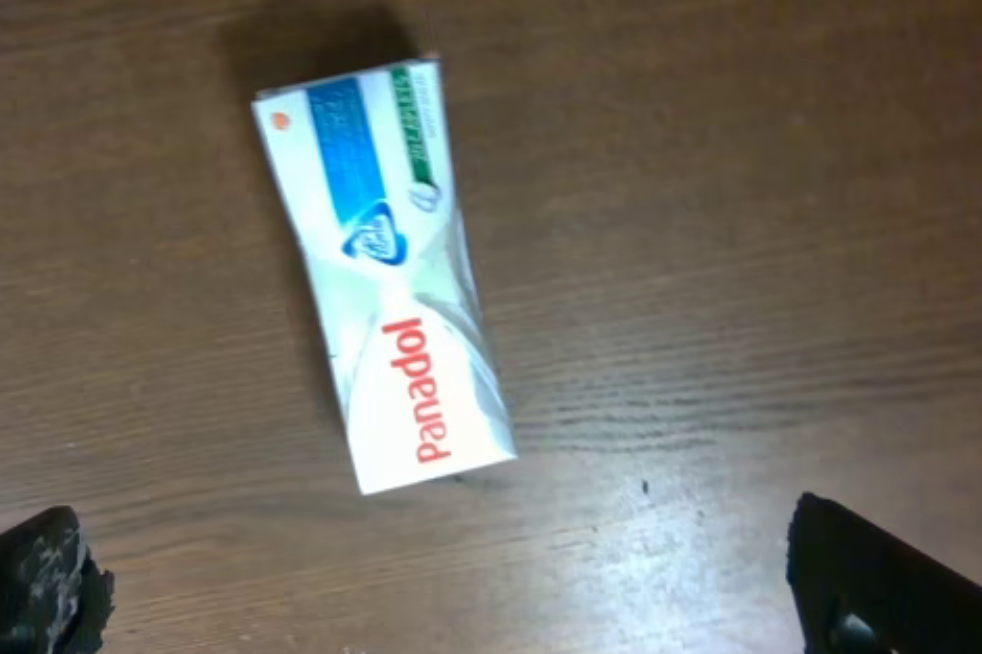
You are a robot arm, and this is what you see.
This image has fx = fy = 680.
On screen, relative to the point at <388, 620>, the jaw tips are higher.
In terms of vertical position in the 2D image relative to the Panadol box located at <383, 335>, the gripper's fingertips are further down.
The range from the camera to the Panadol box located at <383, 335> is 19.1 centimeters.
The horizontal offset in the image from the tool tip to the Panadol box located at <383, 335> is 0.9 centimeters left.
